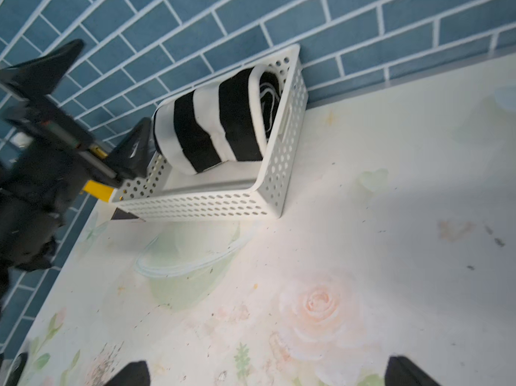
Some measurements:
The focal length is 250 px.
Q: Is the separation between the roll at (209, 122) and the tool tip below 30 centimetres? Write 1 for yes and 0 for no.
A: 0
Q: I need the distance between the fingertips and the basket at (209, 205). Use centimeters. A rough figure will do. Tell me briefly.
A: approx 31 centimetres
